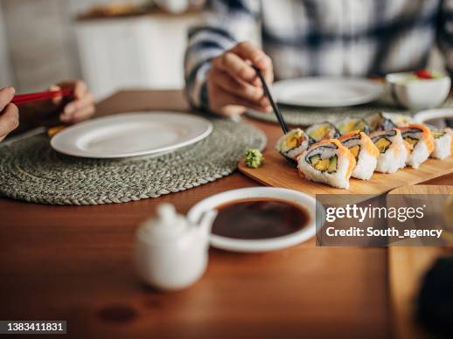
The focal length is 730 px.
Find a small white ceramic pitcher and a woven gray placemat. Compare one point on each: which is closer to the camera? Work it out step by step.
Small white ceramic pitcher: pixel (172, 248), depth ≈ 61.6 cm
Woven gray placemat: pixel (337, 113), depth ≈ 108.5 cm
Compare the depths: 61.6 < 108.5
Answer: small white ceramic pitcher
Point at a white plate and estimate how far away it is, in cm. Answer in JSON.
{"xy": [130, 134], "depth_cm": 100.1}
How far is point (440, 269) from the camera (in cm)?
59.2
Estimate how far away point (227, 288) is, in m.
0.64
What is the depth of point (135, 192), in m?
0.80
